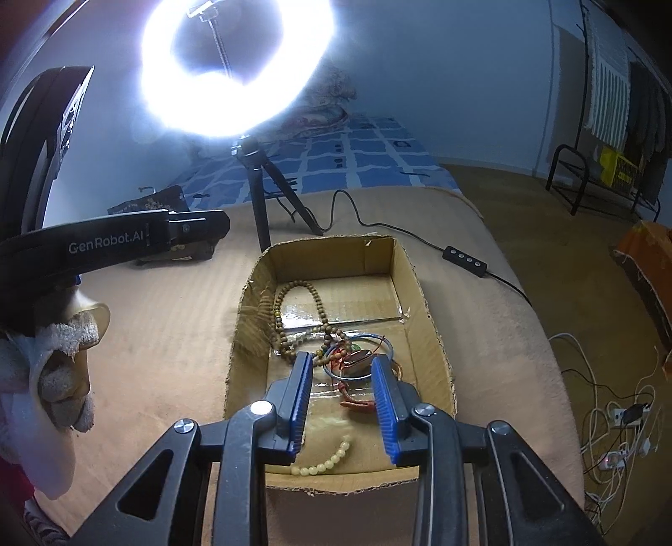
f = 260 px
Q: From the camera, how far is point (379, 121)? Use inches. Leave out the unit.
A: 43.8
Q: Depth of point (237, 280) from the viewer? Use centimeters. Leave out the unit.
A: 36.9
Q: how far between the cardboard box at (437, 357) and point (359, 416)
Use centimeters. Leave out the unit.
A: 8.9
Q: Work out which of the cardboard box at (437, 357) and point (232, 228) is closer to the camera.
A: cardboard box at (437, 357)
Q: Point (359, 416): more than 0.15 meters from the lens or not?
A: yes
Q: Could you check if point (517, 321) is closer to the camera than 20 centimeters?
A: no
